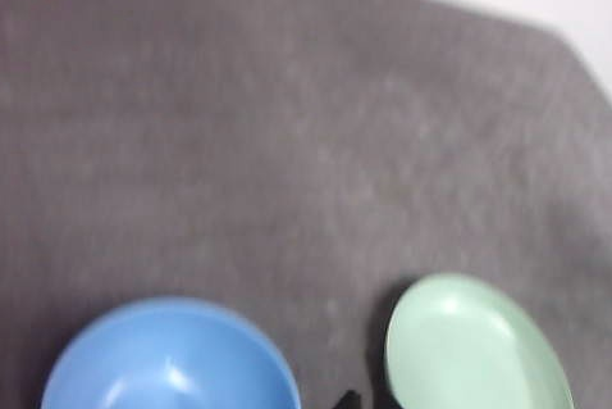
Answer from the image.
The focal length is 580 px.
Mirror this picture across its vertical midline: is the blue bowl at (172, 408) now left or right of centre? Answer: Right
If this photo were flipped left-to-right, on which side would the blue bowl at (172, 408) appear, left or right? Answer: Right
